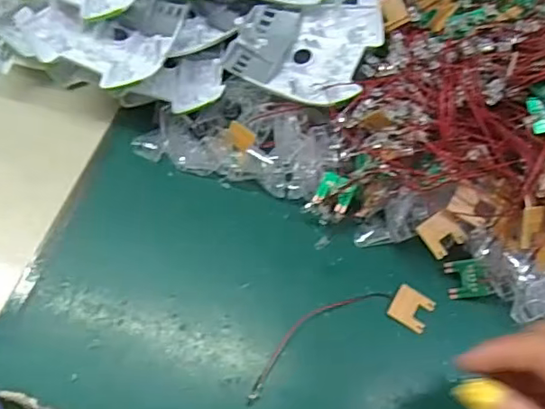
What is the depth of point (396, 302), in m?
0.367
